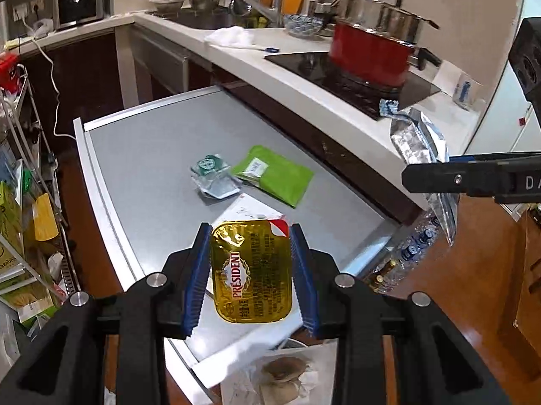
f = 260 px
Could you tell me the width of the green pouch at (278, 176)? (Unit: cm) 11.1 centimeters
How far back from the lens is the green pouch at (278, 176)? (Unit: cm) 41.0 centimeters
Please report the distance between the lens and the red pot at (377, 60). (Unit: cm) 43.7 centimeters
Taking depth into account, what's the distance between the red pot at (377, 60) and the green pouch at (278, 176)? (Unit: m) 0.311 meters
